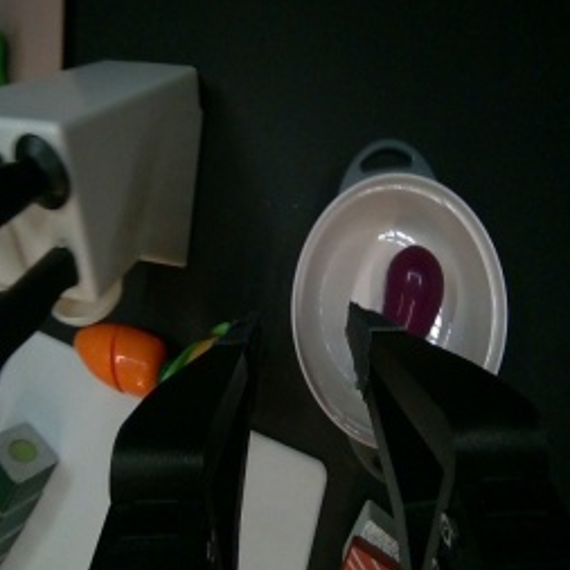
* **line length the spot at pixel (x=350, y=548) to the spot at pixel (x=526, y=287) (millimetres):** 166
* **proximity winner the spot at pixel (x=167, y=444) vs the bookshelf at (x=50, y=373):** not in this picture
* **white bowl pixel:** (x=336, y=269)
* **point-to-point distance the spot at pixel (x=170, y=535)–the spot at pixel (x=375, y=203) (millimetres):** 182
